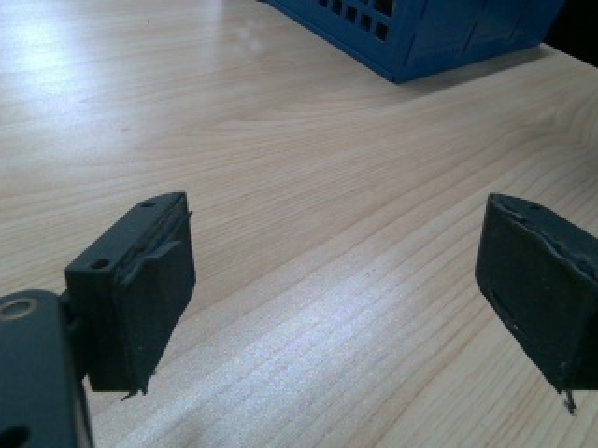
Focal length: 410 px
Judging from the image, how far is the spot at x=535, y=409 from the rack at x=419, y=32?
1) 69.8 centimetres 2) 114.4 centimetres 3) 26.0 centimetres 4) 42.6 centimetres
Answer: 3
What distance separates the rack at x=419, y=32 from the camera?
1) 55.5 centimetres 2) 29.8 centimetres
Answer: 2
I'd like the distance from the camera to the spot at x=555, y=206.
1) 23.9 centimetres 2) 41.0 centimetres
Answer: 1
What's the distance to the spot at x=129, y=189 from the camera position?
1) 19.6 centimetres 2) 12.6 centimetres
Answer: 1
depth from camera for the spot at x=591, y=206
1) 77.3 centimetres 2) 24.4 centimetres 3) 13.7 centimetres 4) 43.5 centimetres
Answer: 2
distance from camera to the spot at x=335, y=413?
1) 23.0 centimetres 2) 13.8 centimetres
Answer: 2
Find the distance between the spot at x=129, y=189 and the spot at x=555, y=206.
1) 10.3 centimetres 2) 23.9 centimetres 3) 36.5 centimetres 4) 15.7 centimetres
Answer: 2
